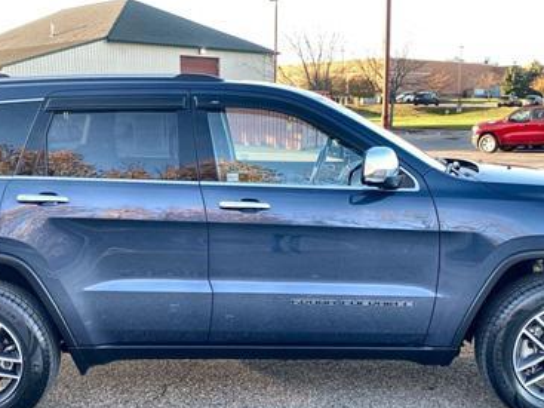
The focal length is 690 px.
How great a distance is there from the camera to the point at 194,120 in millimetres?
3741

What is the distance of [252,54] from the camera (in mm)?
36216

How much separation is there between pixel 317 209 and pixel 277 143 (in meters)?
0.52

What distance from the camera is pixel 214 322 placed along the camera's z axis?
11.9 feet

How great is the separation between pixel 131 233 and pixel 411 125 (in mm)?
40349

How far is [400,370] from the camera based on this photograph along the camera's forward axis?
451 centimetres

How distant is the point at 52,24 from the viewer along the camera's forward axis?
128ft

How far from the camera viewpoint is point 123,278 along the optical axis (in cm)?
360

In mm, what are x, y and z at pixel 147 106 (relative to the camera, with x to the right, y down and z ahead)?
(-670, -523, 3745)

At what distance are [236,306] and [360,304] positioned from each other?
2.15 ft

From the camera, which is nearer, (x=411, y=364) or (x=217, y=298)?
(x=217, y=298)

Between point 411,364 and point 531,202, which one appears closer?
point 531,202

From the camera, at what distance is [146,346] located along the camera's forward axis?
145 inches

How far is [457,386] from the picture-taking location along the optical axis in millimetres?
4231

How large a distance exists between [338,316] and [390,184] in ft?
2.43

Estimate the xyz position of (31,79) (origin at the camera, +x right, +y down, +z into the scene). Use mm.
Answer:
(-1365, -704, 3963)

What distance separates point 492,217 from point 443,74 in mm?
77867

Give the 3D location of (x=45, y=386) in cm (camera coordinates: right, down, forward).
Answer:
(-123, 99, 365)

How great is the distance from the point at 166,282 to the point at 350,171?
115 cm

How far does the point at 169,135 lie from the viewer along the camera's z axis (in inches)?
147

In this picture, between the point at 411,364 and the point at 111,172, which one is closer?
the point at 111,172
